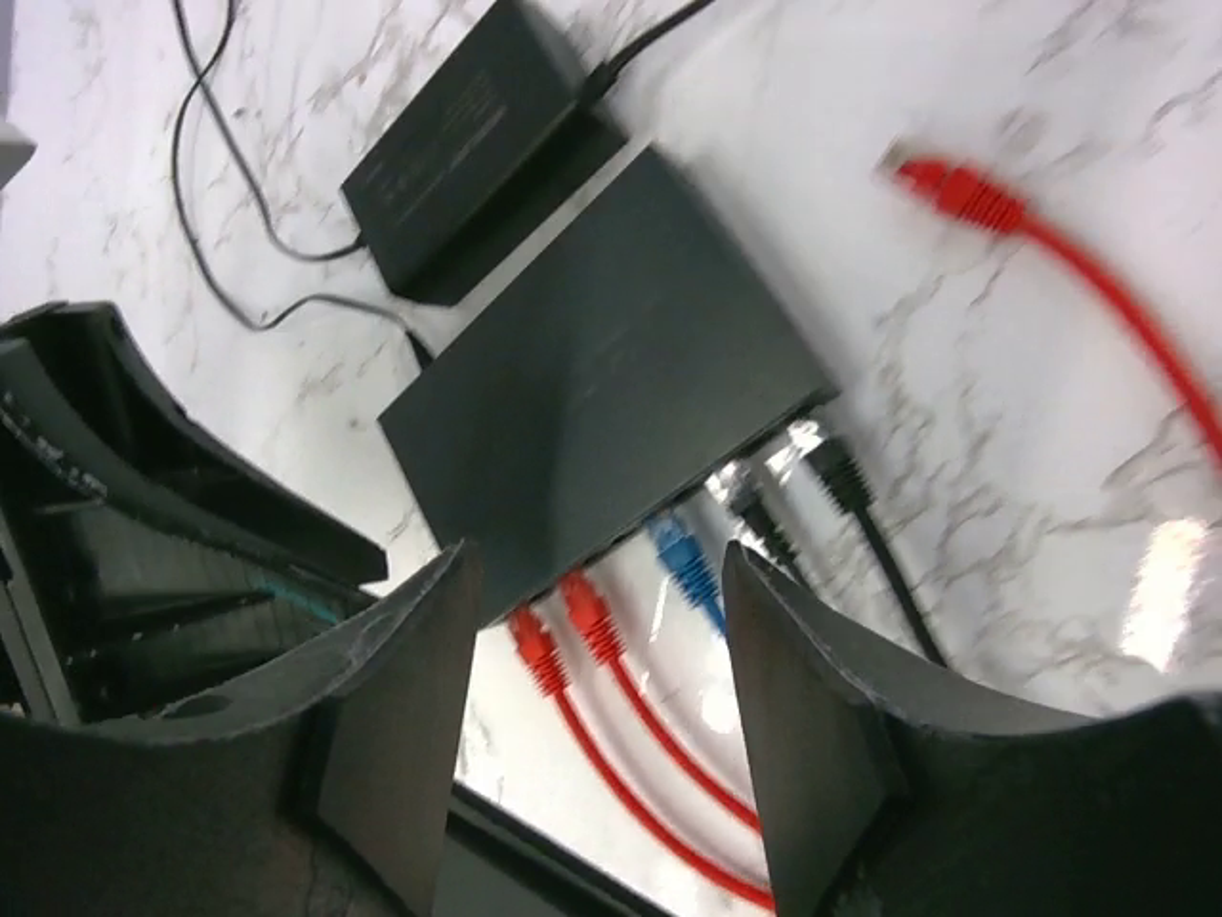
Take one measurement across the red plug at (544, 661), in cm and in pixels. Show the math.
Real size ≈ 3.4 cm
Edges: (515, 612), (562, 691)
Size in the image = √((562 - 515)² + (691 - 612)²) = 92 px
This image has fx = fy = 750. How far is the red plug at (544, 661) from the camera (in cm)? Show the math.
Distance from the camera = focal length × real size / size in the image = 750 × 3.4 / 92 = 27.7 cm
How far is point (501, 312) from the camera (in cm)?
27.4
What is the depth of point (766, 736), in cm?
11.2
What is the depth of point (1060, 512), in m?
0.206
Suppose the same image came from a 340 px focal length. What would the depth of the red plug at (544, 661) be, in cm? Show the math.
Distance from the camera = focal length × real size / size in the image = 340 × 3.4 / 92 = 12.6 cm
